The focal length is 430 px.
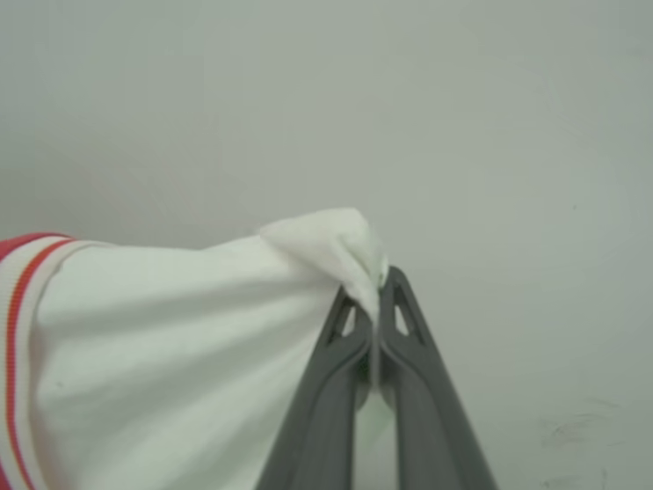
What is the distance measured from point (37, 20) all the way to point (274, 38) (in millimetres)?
227

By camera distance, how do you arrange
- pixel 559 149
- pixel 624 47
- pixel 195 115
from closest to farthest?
pixel 624 47
pixel 559 149
pixel 195 115

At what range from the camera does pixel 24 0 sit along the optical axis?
416 mm

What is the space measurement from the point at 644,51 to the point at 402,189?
235 mm

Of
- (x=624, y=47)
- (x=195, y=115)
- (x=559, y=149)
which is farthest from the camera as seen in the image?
(x=195, y=115)

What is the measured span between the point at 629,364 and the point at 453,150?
33.1 cm

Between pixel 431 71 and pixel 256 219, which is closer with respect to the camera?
pixel 431 71

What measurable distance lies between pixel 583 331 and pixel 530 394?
0.10 m

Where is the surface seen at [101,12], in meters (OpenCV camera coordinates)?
(-0.206, -0.213, 0.410)

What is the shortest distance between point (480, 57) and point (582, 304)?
287mm

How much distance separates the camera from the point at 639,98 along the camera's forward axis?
336 mm

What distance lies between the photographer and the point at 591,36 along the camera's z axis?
32.9cm

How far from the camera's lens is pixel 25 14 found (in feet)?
1.38

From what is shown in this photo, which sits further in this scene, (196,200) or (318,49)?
(196,200)

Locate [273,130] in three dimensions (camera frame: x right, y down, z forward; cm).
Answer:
(-5.1, -11.2, 42.7)

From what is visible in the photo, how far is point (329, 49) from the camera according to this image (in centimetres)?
39.1

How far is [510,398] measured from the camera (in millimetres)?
503

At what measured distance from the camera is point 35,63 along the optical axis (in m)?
0.44

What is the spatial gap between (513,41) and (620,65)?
9.0cm

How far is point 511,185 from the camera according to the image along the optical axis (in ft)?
1.34

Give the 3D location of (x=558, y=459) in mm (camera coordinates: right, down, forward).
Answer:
(297, 276, 508)

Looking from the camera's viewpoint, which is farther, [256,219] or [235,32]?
[256,219]

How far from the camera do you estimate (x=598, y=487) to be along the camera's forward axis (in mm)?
501
